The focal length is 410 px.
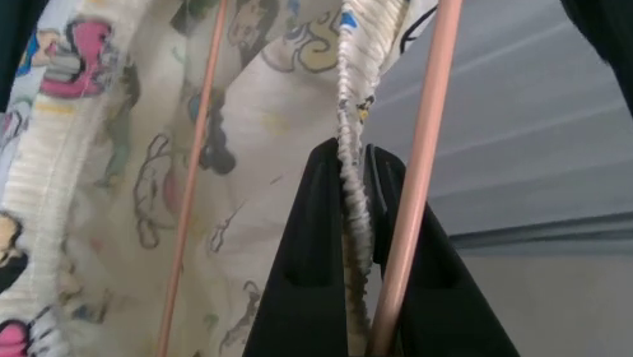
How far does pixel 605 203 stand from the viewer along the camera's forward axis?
1.123 m

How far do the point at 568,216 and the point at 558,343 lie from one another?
390 mm

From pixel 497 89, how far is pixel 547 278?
488 millimetres

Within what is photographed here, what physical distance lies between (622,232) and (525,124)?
0.369 metres

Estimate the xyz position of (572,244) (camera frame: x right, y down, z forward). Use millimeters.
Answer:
(652, 167, 1035)

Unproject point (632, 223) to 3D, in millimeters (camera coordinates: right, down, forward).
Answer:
(796, 114, 1018)

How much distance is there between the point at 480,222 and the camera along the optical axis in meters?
1.397

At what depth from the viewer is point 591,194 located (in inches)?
45.32

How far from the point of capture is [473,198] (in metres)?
1.341

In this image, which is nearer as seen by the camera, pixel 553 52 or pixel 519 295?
pixel 553 52

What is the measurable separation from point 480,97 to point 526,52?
0.156 metres

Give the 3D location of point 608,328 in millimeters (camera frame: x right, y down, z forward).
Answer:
(641, 329, 892)

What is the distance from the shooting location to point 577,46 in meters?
0.808

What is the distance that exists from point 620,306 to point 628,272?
3.37 inches

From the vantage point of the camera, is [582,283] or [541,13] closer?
[541,13]

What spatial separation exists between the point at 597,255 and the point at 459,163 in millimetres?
418

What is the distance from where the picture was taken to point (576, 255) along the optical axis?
1015 millimetres

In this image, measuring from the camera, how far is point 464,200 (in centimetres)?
136.2

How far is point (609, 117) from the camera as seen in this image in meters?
0.933

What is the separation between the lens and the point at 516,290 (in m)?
1.048

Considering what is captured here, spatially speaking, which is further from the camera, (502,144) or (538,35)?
(502,144)
